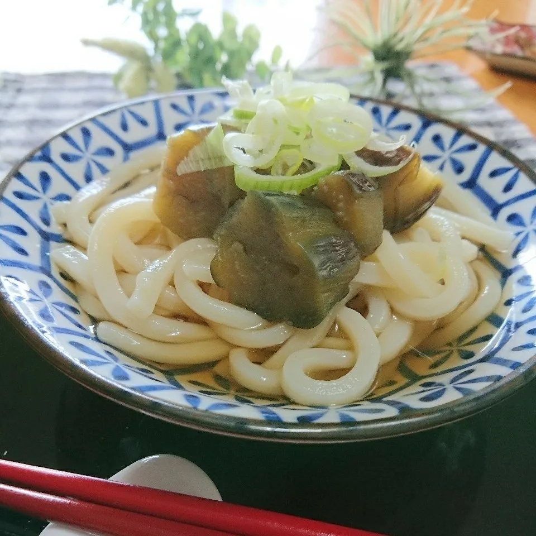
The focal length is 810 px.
Let's figure out how wide the cooked eggplant piece at (284, 258) is.
Answer:
47 mm.
Please tell me the depth of the sliced green onion at (281, 180) as seen from the camera.
Answer:
273 mm.
Sanity check: how long is the sliced green onion at (281, 180) really?
Answer:
35 mm.
Guess how far the cooked eggplant piece at (284, 258) is from the lens.
Answer:
263 mm.
Not the pixel distance, the real one: how far is the cooked eggplant piece at (284, 258) from the sliced green onion at (281, 180)?
Answer:
28 mm.
